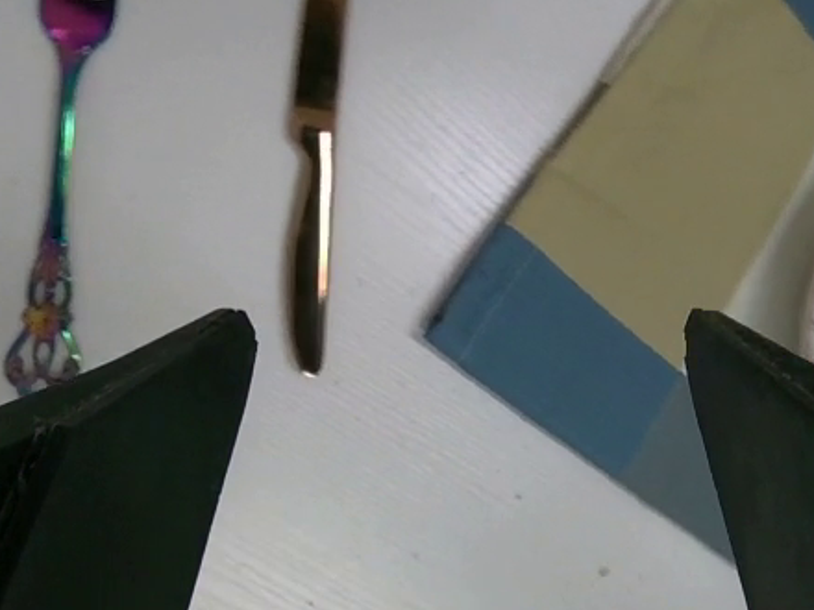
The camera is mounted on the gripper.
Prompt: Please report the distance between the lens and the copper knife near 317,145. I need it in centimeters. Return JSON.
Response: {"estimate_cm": 31.0}

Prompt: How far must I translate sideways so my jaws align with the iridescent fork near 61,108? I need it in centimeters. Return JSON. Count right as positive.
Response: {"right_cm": -15.9}

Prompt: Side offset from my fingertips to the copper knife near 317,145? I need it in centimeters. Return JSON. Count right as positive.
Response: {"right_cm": -7.0}

